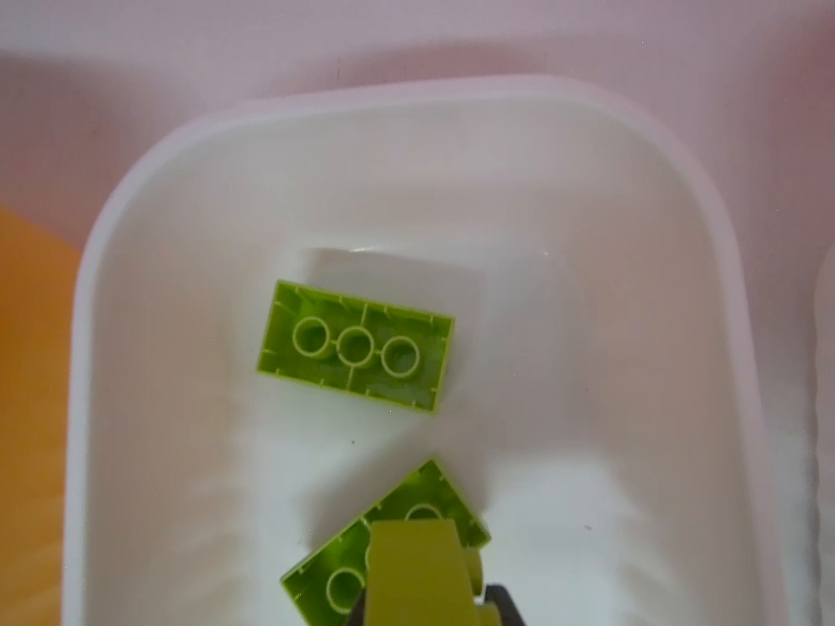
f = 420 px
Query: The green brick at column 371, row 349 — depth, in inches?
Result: about 6 in
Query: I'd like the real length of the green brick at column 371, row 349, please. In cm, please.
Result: about 6 cm
